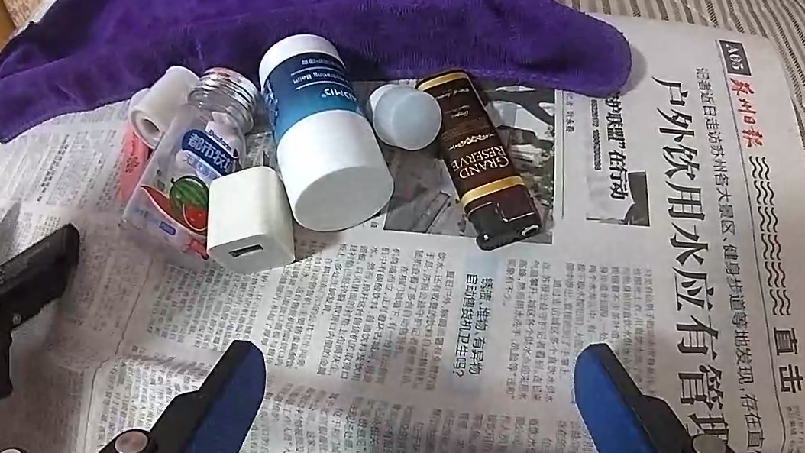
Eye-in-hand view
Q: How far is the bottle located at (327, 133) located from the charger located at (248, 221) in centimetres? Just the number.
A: 4
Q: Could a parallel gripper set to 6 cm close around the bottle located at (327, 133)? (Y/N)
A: Y
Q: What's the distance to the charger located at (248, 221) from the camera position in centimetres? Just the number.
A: 15
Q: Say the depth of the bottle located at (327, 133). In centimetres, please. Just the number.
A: 15
